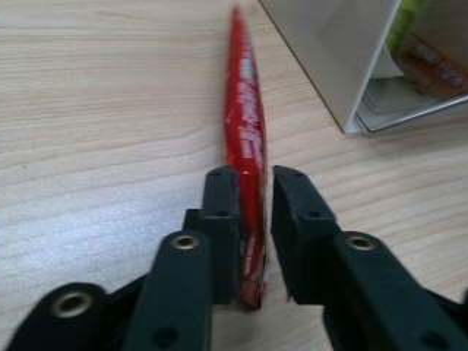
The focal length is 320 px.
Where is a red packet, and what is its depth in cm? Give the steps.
Pixel: (244, 127)
Endpoints: (227, 159), (265, 157)
Size in pixels = √((265 - 227)² + (159 - 157)²) = 38 px
True size ≈ 1.3 cm
Depth = focal length × true size / size in pixels = 320 × 1.3 / 38 = 10.9 cm
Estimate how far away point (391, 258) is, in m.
0.064
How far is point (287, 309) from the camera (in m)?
0.109
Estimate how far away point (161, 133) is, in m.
0.140
